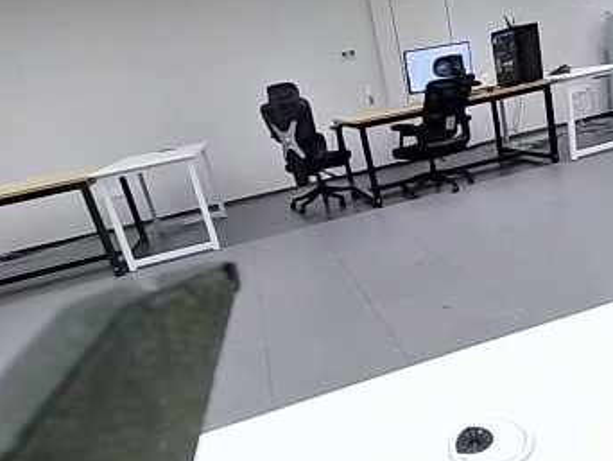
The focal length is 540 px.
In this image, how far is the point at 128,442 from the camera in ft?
0.23

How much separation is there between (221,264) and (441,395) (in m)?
0.39

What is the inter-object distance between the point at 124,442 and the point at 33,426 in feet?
0.04

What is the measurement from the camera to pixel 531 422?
1.274 feet

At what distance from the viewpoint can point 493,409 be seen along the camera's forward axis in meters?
0.41

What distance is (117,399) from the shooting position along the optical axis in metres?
0.07

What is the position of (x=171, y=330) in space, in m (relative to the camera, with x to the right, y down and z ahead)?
(-0.019, 0.014, 0.081)

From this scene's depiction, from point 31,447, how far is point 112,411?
0.44 inches

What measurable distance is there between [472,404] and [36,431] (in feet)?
1.37

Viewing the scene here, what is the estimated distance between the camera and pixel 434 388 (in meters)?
0.46

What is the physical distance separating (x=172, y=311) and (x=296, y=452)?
0.38 m

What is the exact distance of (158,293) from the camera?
0.258ft

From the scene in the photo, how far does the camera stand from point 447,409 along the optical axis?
1.397 ft

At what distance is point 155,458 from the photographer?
2.98 inches

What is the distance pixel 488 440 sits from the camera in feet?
1.26

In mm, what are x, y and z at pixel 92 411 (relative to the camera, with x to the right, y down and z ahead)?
(-24, 21, 66)

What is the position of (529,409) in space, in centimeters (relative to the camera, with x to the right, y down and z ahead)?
(17.5, 14.2, 40.1)
